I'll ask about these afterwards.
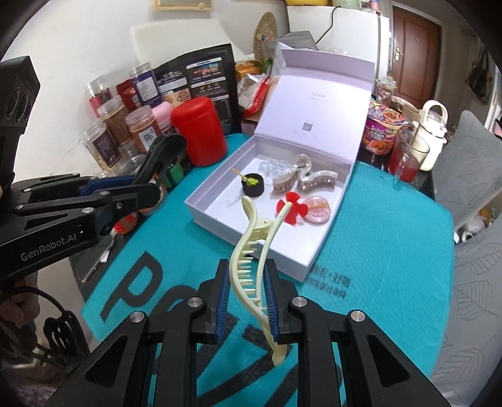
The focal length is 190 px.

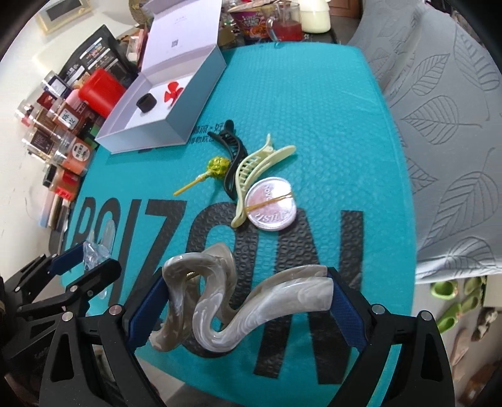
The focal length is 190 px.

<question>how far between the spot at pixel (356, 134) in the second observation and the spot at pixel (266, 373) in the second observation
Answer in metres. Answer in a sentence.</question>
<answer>That's roughly 0.276 m.</answer>
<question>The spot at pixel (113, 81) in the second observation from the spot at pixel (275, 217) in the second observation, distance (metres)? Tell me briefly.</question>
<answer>About 0.539 m, straight-line.</answer>
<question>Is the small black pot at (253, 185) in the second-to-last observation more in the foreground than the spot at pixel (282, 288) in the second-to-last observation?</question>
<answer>Nope.</answer>
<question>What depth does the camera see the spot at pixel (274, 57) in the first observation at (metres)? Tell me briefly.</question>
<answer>0.477 m, roughly.</answer>
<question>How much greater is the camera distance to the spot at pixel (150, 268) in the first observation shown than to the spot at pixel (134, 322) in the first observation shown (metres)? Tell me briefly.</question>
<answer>0.250 m.</answer>
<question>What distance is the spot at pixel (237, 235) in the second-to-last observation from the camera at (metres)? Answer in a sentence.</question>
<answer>It's about 0.273 m away.</answer>
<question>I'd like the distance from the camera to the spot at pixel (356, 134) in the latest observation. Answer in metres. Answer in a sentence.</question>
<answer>I'd estimate 0.191 m.</answer>
